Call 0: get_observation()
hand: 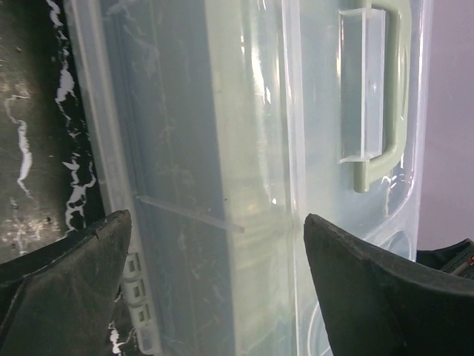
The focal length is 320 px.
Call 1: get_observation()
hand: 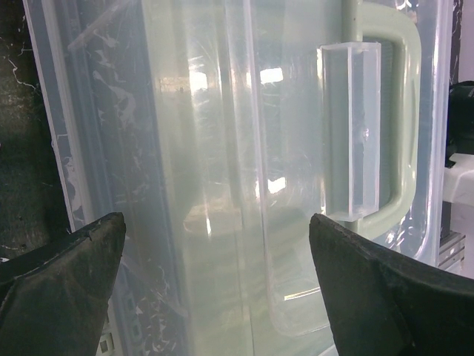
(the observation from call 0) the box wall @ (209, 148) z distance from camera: 14 centimeters.
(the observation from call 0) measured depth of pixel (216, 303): 17 centimeters.
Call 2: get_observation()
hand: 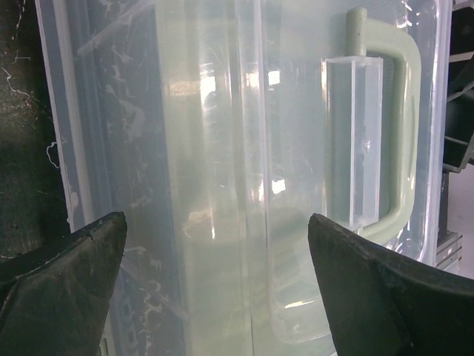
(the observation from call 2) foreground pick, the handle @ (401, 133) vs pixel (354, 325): Pixel (354, 325).
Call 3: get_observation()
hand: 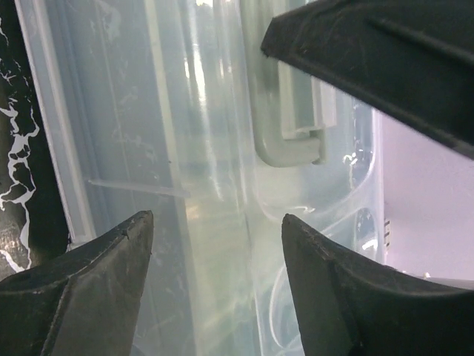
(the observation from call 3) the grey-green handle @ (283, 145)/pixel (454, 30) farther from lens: The grey-green handle @ (283, 145).
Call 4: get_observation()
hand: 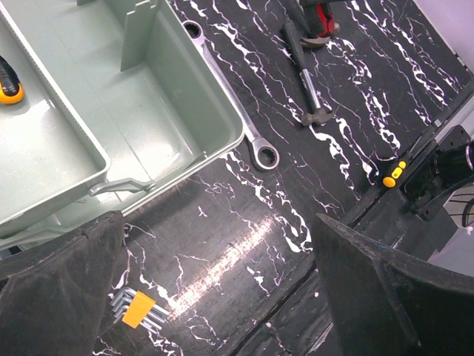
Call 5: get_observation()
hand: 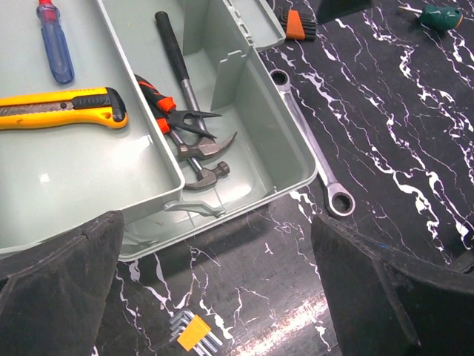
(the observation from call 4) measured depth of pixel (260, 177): 43 centimeters.
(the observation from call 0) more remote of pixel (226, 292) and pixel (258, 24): Pixel (226, 292).
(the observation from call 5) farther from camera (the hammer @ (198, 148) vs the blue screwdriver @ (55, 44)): The hammer.
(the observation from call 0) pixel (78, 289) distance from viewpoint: 9 centimeters.
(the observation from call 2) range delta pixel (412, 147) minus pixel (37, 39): -6 centimeters.
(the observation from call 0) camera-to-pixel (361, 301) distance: 9 centimeters.
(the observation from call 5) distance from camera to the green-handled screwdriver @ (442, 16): 54 centimeters.
